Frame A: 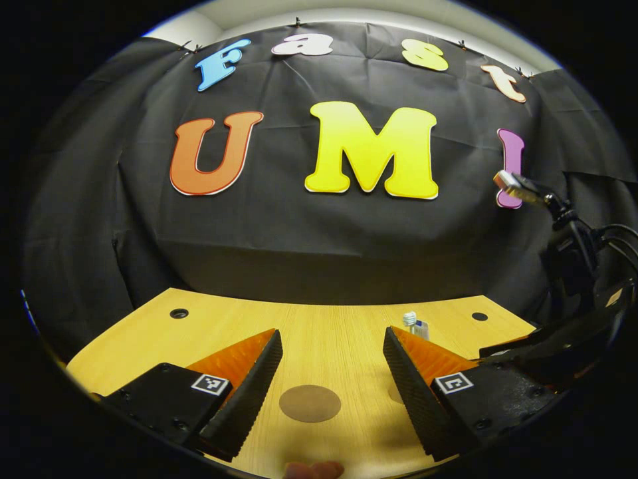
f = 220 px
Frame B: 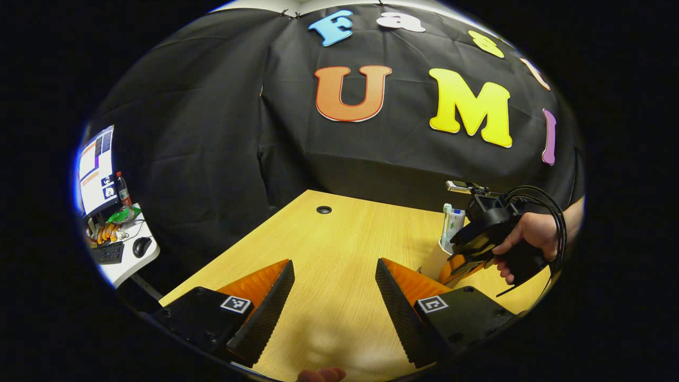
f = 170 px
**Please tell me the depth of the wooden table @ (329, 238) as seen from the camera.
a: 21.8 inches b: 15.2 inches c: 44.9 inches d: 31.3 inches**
b

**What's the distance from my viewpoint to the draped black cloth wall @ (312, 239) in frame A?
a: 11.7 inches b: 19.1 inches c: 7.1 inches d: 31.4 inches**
b

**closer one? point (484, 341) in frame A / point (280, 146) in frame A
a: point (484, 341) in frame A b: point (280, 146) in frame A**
a

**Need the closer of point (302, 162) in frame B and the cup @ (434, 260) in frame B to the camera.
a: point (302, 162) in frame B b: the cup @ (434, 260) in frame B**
b

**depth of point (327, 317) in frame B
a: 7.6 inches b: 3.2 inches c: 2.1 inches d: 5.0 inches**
a

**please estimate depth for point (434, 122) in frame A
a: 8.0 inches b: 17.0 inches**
b

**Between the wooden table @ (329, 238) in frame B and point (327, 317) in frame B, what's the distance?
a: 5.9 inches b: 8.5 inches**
b

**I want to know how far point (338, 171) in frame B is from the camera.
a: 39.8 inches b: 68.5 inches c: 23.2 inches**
c

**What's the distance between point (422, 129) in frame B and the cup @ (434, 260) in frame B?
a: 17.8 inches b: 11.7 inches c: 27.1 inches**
a

